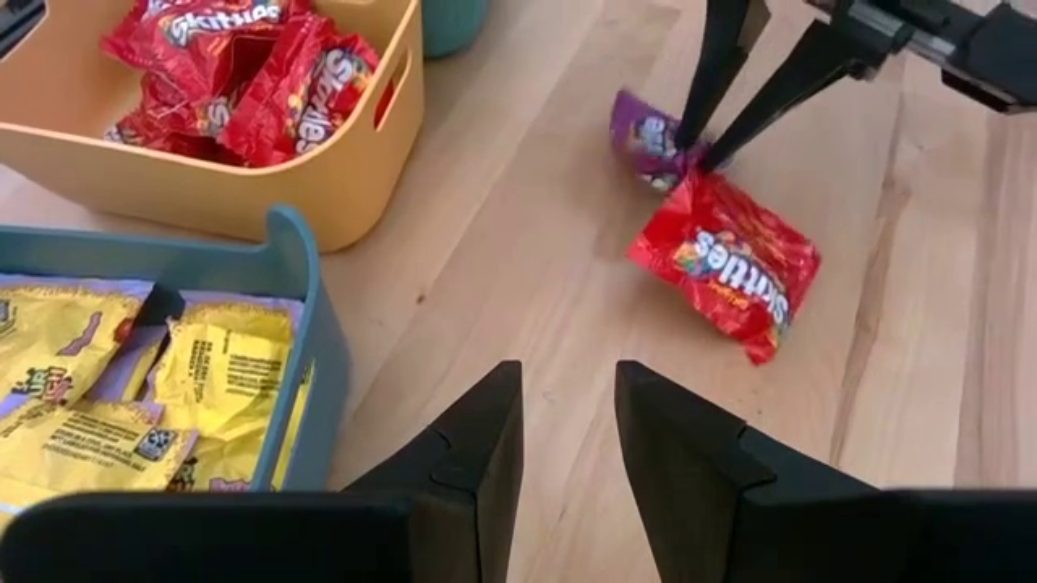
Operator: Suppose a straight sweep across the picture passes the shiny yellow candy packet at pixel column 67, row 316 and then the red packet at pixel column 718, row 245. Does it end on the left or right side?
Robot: Right
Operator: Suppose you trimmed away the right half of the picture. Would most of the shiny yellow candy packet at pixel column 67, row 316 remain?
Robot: Yes
